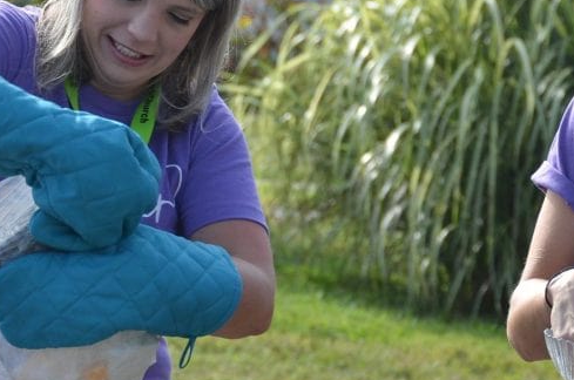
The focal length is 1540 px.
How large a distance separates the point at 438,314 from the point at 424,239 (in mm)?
343

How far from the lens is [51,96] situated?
2.25 m

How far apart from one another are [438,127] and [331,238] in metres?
0.84

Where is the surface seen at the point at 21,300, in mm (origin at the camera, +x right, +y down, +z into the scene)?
(-327, 136, 1925)

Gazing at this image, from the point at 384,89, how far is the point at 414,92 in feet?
0.43

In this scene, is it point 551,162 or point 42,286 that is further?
point 551,162

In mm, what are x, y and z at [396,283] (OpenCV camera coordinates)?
(479, 409, 6779)

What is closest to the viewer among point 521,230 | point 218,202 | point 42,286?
point 42,286

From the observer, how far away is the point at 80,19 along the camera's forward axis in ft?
7.35

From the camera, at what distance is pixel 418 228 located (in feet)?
20.3

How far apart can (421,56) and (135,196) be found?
4.76 meters

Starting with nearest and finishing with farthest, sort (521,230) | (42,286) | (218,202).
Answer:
(42,286)
(218,202)
(521,230)

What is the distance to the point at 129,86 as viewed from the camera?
2.28m

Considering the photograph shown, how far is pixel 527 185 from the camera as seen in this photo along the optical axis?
618 centimetres

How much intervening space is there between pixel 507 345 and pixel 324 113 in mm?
1487

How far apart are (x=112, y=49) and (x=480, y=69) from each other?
413cm

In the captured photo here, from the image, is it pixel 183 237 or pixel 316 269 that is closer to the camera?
pixel 183 237

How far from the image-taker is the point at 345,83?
673 cm

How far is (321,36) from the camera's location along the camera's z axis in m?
7.30

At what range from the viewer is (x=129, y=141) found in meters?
1.92

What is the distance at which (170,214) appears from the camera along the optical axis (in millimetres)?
2297

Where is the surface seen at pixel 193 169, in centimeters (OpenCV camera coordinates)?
(-14, -3, 233)

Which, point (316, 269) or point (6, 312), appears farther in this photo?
point (316, 269)
